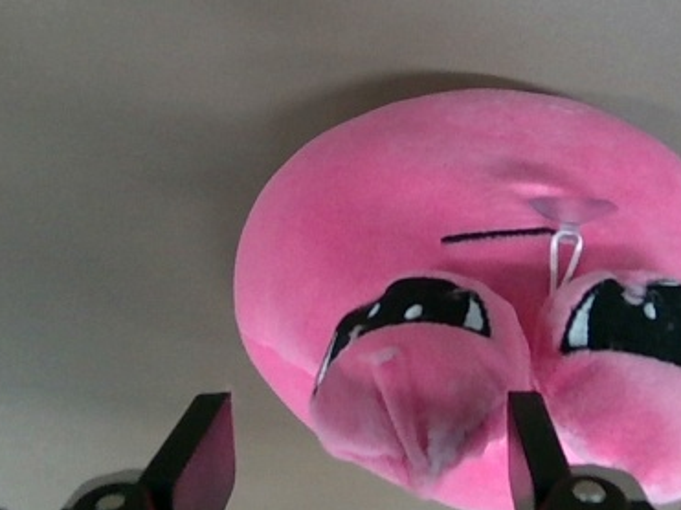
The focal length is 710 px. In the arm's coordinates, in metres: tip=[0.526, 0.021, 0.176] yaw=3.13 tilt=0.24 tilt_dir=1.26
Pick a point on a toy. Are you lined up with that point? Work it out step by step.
Toy: pixel (467, 248)
Where the gripper would land: (368, 422)
Gap right in the picture ≈ 0.023 m
Gap up in the picture ≈ 0.015 m
Picture right, in the arm's axes = (cos(yaw), sin(yaw)) = (cos(3.13), sin(3.13)) = (-1.000, 0.012)
Picture up, in the arm's axes = (-sin(yaw), cos(yaw)) = (-0.012, -1.000)
Move = gap right × picture right + gap up × picture up = 0.023 × (-1.000, 0.012) + 0.015 × (-0.012, -1.000) = (-0.023, -0.015) m
Goal = tip + move = (0.526, 0.021) + (-0.023, -0.015) = (0.503, 0.006) m
Distance to move = √((-0.023)² + (-0.015)²) = 0.027 m
Lined up (within 0.02 m)? 0.027 ≥ 0.02, so no
